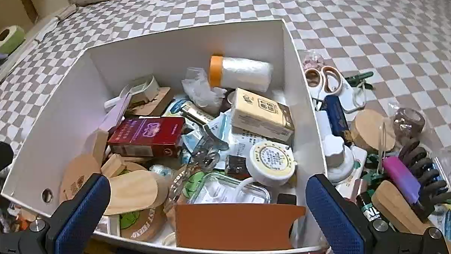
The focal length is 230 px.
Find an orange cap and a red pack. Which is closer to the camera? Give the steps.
Orange cap: at (216, 65), depth ≈ 29.7 cm
Red pack: at (155, 136), depth ≈ 26.7 cm
Comparison: 26.7 < 29.7
Answer: red pack
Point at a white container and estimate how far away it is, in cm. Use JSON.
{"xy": [74, 110], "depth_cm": 30.6}
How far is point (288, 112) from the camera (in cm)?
27.4
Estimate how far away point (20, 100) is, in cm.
47.3
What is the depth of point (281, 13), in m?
0.516
